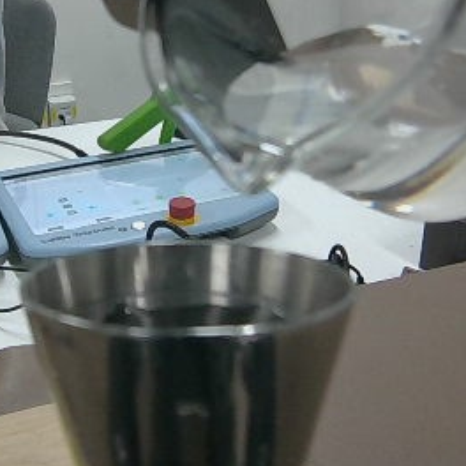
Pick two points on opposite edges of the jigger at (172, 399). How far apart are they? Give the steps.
Actual size ≈ 4.1 cm
Edge pixels: (55, 399), (322, 399)
Apparent size = 322 − 55 = 267 px
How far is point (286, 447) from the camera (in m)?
0.162
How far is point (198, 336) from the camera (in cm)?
10.7
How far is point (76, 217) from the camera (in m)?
0.891
